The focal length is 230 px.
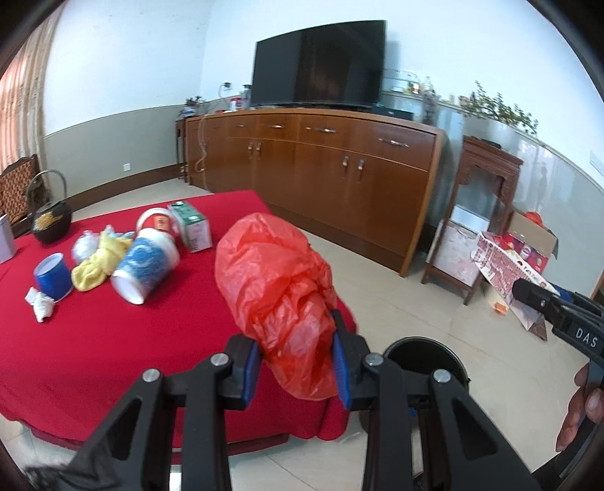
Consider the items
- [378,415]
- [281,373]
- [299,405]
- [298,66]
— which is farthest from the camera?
[298,66]

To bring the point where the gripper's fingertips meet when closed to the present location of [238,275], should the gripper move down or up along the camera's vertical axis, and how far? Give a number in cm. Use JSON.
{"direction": "up", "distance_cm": 2.7}

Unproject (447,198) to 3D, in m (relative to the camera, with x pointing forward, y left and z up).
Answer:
(1.164, -0.942, 0.366)

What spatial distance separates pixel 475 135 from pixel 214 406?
4.955 feet

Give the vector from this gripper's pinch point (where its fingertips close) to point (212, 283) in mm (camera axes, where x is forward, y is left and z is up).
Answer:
(166, 110, 0)

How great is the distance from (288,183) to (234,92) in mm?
1484

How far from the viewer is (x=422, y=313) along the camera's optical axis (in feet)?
2.963

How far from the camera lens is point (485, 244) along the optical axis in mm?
172

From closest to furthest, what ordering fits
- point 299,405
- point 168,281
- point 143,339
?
point 143,339 < point 168,281 < point 299,405

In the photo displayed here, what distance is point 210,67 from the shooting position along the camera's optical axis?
198.1 cm

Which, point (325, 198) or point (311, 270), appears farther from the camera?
point (325, 198)

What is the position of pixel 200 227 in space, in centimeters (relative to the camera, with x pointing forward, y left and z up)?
(34.6, 15.1, 4.9)

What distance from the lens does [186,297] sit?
0.269 m

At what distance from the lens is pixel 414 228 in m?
1.002

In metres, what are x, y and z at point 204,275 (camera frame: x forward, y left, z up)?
(0.310, 0.128, -0.024)

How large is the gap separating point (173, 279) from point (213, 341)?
129 mm

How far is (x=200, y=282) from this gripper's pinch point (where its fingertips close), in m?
0.210

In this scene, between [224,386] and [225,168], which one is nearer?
[224,386]

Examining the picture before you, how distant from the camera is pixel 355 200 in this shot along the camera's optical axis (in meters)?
1.159

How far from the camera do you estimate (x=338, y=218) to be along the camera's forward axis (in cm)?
127.4

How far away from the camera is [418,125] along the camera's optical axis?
78.6 centimetres

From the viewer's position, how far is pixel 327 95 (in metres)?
1.254

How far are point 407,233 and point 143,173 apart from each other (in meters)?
2.809

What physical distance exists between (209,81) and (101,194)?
6.095 ft

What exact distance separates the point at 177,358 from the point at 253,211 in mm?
380

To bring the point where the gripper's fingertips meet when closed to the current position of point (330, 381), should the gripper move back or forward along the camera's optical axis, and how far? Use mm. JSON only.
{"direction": "back", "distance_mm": 32}

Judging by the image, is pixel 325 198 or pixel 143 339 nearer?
pixel 143 339
